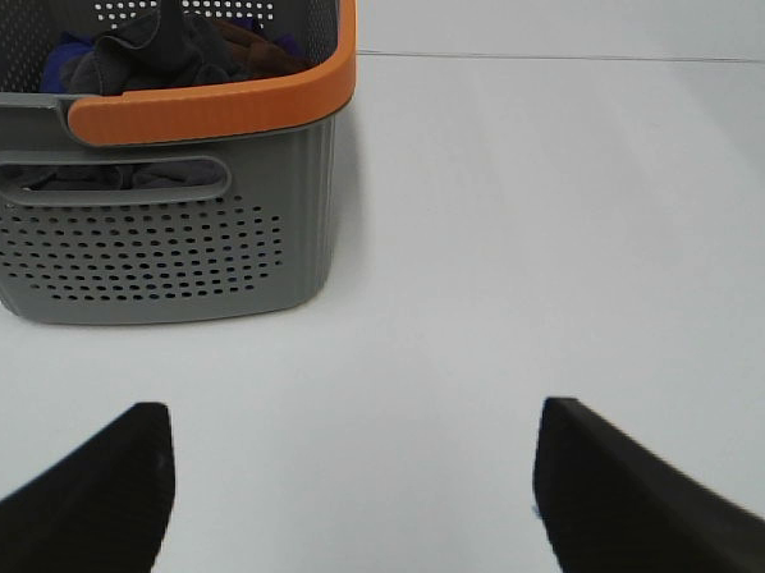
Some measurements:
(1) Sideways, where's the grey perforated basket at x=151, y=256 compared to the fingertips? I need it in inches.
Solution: left by 4.7
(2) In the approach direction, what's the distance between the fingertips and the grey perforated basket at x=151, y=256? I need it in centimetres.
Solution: 26.5
